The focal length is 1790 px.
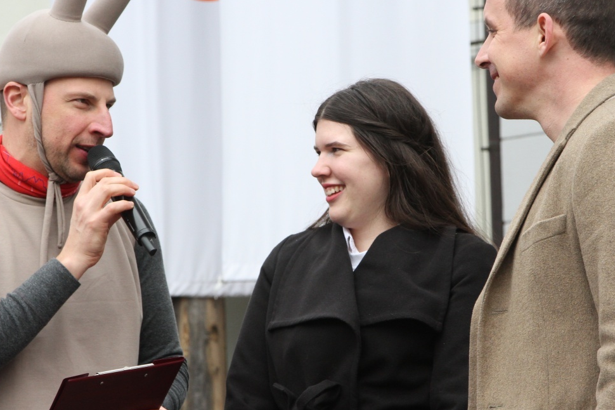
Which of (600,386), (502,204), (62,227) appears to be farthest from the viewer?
(502,204)

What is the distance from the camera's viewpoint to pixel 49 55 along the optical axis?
15.0 feet

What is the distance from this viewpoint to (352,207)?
489cm

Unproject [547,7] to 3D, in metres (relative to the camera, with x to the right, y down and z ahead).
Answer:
(0.49, -0.41, 3.70)

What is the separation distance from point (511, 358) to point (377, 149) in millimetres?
1439

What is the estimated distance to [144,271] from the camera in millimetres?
4990

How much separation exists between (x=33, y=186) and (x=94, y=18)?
2.22 ft

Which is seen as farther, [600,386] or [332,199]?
[332,199]

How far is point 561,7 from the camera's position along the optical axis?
3.67 meters

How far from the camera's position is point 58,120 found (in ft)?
15.0

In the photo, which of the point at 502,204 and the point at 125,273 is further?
the point at 502,204

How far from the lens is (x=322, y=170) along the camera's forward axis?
4.90m

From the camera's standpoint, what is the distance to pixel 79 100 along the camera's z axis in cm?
465

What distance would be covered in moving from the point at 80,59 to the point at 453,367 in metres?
1.24

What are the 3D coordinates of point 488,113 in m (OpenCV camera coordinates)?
(0.98, -0.49, 9.75)

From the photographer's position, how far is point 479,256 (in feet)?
15.4

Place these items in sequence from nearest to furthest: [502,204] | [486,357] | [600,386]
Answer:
[600,386], [486,357], [502,204]

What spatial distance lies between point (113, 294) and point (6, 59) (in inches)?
26.3

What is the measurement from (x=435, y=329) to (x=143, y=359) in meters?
0.92

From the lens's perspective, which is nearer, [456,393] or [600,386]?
[600,386]

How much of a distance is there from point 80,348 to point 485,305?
47.2 inches

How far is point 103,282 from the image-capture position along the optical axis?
4.63 metres

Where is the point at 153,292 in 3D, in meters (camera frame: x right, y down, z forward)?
(-0.43, 0.24, 4.97)
